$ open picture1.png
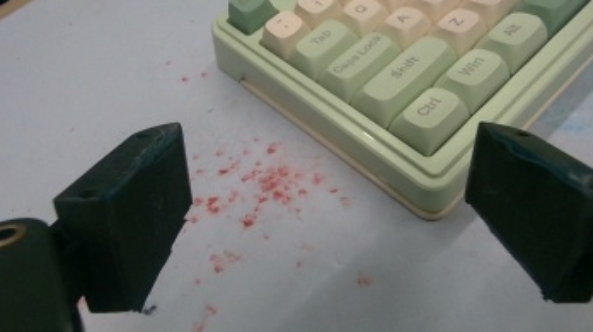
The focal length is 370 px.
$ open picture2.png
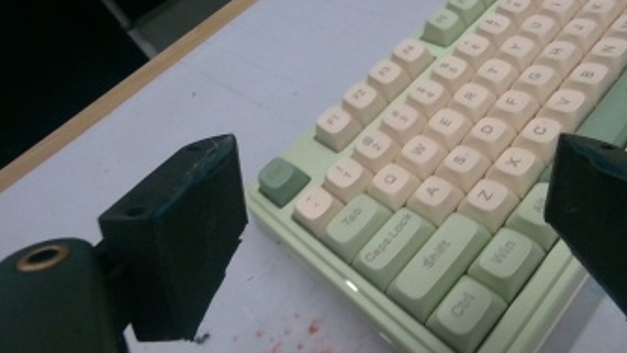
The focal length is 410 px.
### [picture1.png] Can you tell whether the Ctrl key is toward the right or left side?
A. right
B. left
A. right

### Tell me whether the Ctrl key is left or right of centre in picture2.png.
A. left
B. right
B. right

